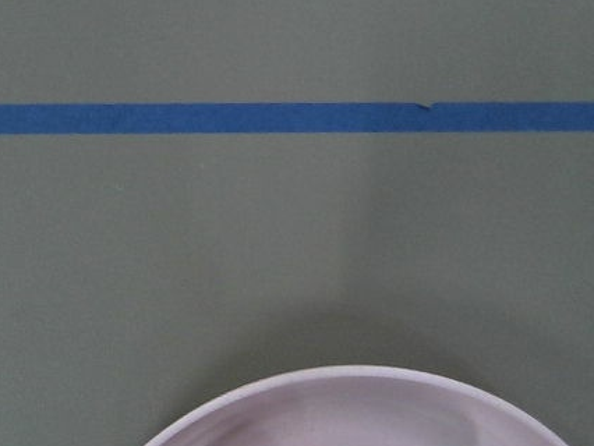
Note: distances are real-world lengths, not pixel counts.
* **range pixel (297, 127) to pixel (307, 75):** 2 centimeters.
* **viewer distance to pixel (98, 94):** 21 centimeters.
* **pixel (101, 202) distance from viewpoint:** 22 centimeters.
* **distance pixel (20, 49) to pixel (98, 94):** 3 centimeters.
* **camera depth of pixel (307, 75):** 22 centimeters.
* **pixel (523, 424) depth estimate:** 21 centimeters.
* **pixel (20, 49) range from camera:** 21 centimeters.
